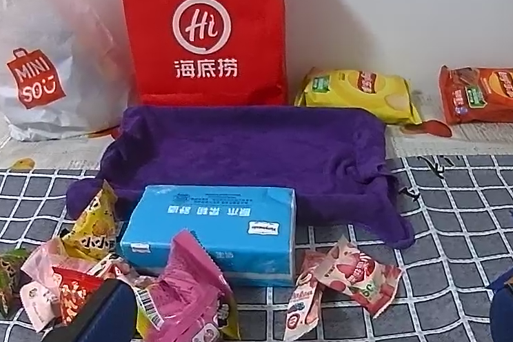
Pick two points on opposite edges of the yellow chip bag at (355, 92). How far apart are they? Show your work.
Physical size ~ 17.0 cm
Endpoints: (304, 82), (412, 103)
Apparent size = sqrt((412 - 304)**2 + (103 - 82)**2) = 110 px
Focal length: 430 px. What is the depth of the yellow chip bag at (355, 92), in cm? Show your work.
Depth = focal length * physical size / apparent size = 430 * 17.0 / 110 = 66.5 cm
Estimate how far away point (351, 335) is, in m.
0.345
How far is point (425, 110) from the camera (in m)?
0.700
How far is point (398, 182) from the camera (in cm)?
48.2
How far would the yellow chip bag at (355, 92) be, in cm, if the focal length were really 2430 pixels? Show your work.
Depth = focal length * physical size / apparent size = 2430 * 17.0 / 110 = 375.5 cm
